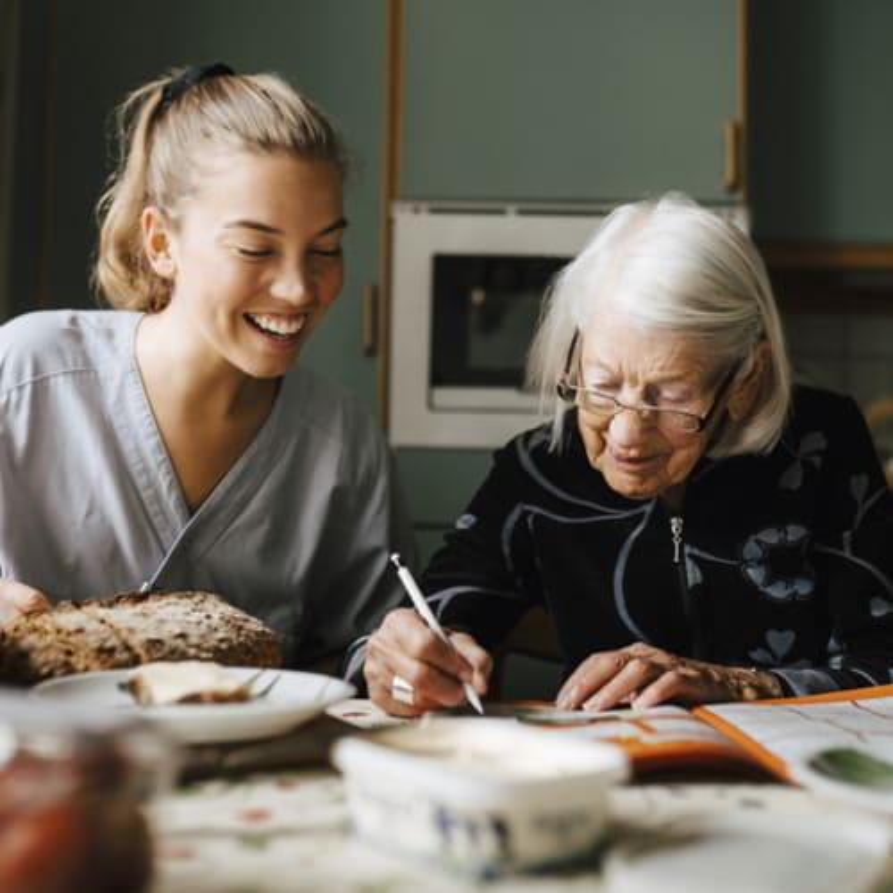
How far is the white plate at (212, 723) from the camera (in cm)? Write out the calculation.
Opposite edges: (32, 691), (353, 691)
Physical span ≈ 21.3 cm
Span in pixels = 353 − 32 = 321 px
Focal length ≈ 1160 px
Depth = focal length × physical span / span in pixels = 1160 × 21.3 / 321 = 77.0 cm
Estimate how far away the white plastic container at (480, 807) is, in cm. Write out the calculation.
Opposite edges: (337, 770), (630, 770)
Physical span ≈ 14.3 cm
Span in pixels = 630 − 337 = 293 px
Depth = focal length × physical span / span in pixels = 1160 × 14.3 / 293 = 56.6 cm
